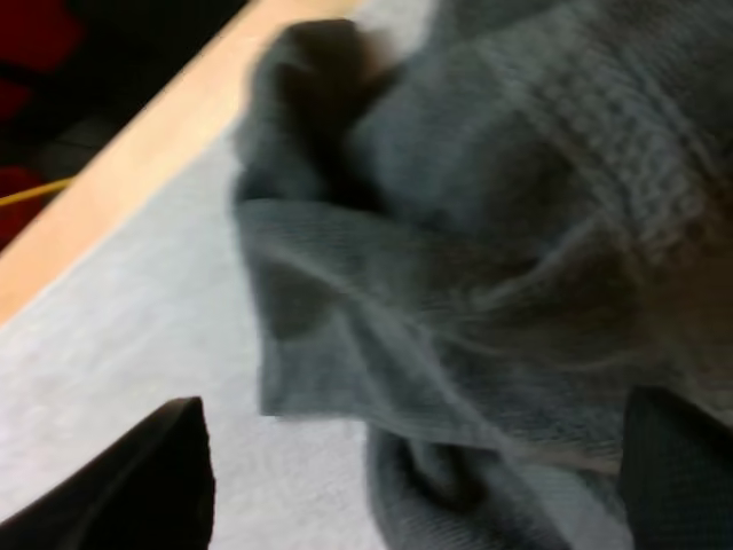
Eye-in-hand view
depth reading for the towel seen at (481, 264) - 19.7 cm
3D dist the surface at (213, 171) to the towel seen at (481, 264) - 22.1 cm
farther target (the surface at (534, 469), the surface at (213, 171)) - the surface at (213, 171)
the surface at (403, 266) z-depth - 20.4 cm
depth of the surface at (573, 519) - 21.3 cm
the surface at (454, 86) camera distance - 21.4 cm
